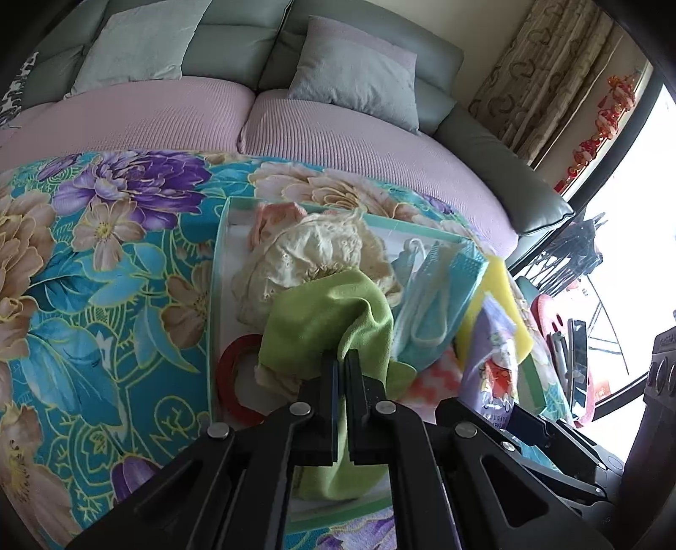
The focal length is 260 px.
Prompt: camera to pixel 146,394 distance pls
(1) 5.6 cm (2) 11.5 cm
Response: 2

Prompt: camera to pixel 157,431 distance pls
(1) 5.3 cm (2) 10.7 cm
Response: 2

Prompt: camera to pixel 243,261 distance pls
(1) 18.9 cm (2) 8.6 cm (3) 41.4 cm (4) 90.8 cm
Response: 1

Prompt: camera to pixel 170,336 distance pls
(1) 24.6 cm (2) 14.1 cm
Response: 2

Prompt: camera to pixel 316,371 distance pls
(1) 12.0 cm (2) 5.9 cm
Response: 1

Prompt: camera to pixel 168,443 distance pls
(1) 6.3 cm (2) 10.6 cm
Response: 2

